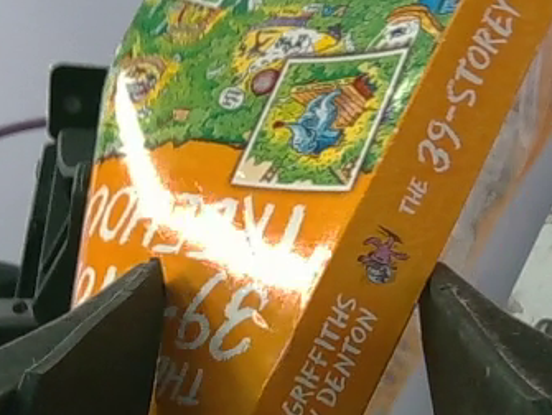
Which one is farther, camera-wise: pixel x=254, y=111 or pixel x=467, y=348? pixel x=254, y=111
the camera and pixel x=137, y=257 more than 10 inches apart? no
Is pixel x=429, y=63 farther from the camera than pixel x=501, y=251, or is it the other way around? pixel x=501, y=251
Camera-to-pixel x=91, y=89 range? Use inches. Leave out the unit. 13.6
Guess how far pixel x=140, y=185 is from the lens. Use inches. Leave out the unit. 7.2
